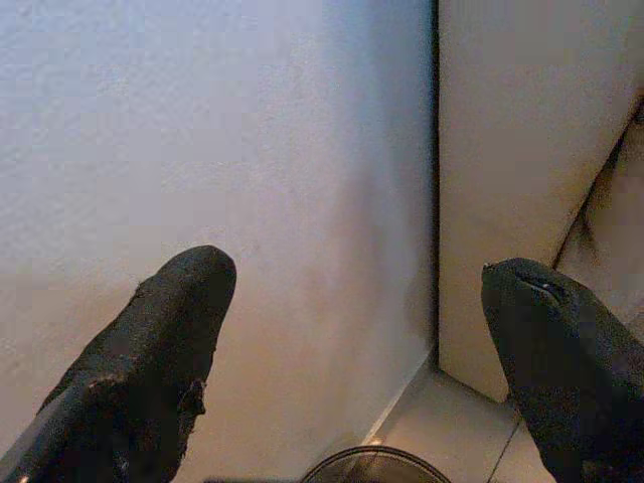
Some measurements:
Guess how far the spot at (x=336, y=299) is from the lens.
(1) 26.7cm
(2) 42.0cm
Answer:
(2) 42.0cm
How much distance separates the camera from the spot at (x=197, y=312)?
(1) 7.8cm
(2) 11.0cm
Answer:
(1) 7.8cm
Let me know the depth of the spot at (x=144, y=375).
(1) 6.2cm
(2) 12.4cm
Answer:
(1) 6.2cm
